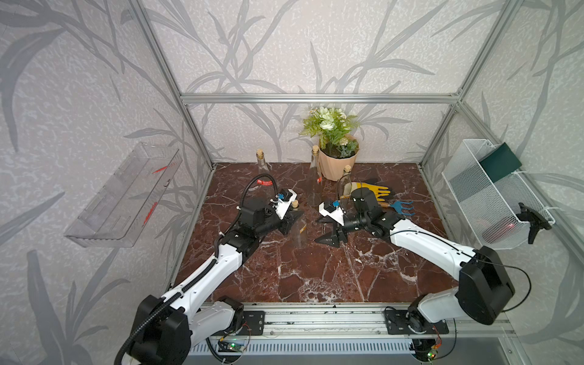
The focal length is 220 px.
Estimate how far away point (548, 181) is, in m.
0.632
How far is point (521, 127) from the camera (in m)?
0.715
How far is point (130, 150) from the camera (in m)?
0.724
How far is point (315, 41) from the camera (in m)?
0.817
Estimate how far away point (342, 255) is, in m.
0.907
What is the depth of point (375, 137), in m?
1.156
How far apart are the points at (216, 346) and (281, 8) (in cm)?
112.0
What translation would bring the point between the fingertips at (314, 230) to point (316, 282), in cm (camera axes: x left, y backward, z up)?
-0.9, -8.7, -21.3
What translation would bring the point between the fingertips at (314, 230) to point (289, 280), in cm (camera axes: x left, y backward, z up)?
9.3, -9.5, -21.0
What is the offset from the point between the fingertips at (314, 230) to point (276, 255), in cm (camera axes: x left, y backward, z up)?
14.8, -15.6, -13.2
